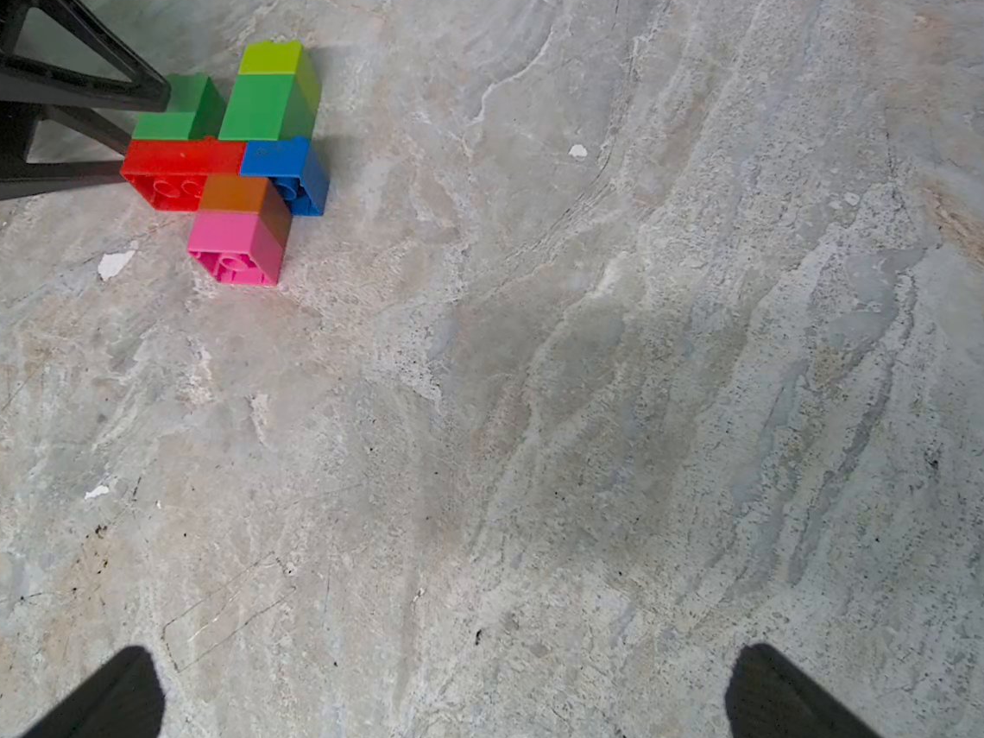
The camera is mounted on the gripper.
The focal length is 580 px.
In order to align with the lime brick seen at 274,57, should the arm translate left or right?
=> left
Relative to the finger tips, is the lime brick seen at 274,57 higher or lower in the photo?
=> higher
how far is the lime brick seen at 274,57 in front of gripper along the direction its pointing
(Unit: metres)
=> 0.274
